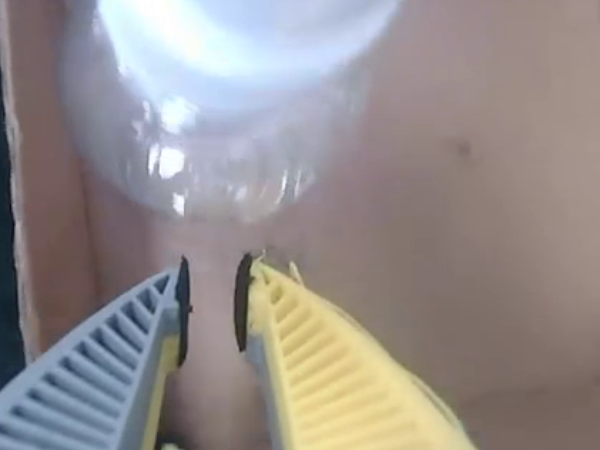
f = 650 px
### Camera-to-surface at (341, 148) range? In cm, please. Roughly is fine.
Around 18 cm

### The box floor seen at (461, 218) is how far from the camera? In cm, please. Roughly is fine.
Around 18 cm

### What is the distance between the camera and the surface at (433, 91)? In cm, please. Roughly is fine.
Around 18 cm

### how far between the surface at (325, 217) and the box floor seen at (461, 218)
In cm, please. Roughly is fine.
Around 4 cm

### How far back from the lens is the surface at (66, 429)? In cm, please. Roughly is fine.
Around 9 cm

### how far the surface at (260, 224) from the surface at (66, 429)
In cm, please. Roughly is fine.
Around 9 cm

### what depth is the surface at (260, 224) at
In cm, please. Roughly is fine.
Around 17 cm

